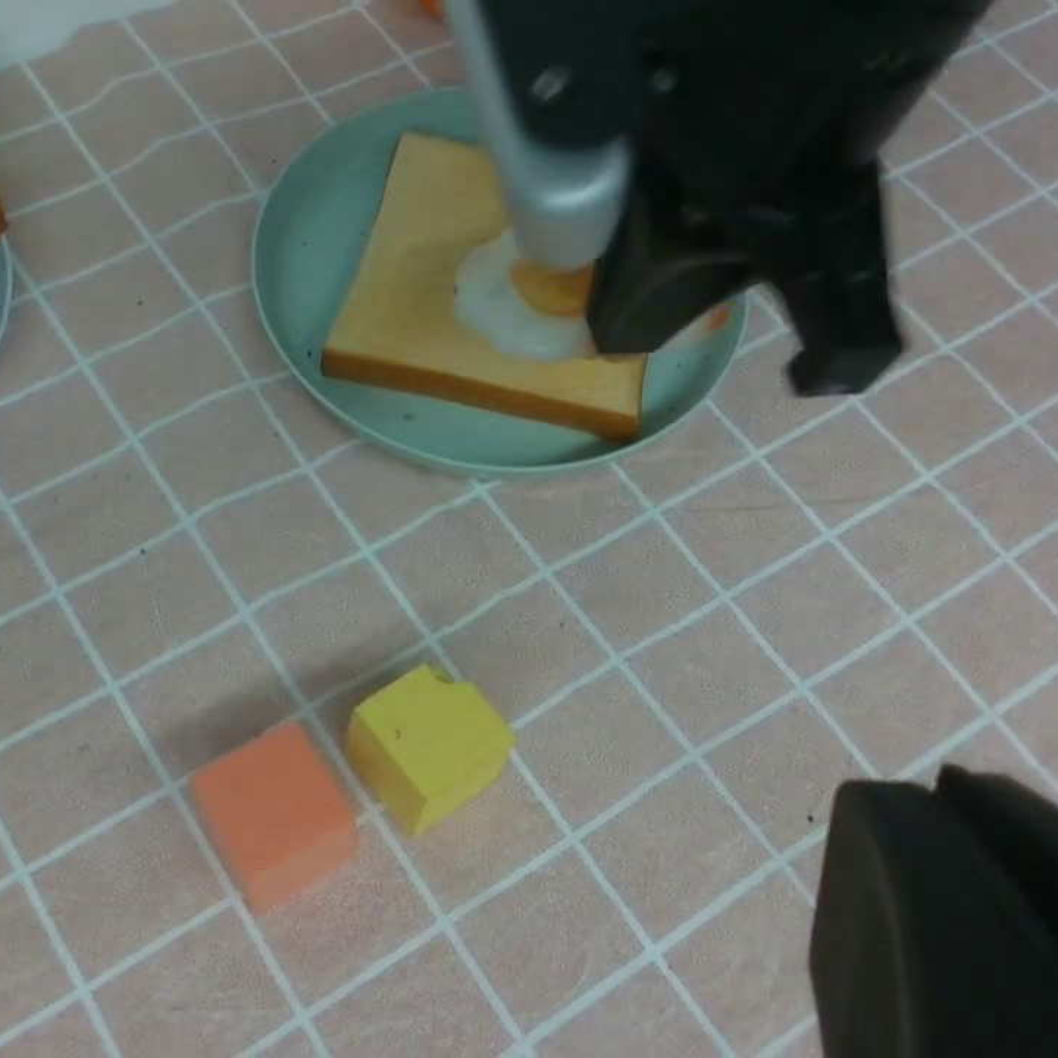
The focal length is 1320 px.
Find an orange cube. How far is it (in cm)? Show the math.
Location: (272, 805)
Endpoints: (216, 849), (336, 783)
Size in pixels = √((336 − 216)² + (849 − 783)²) = 137 px
Real size ≈ 3.8 cm
Distance from the camera = focal length × real size ÷ size in pixels = 1320 × 3.8 ÷ 137 = 36.6 cm
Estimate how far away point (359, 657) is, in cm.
44.8
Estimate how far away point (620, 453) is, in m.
0.478
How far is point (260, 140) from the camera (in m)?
0.583
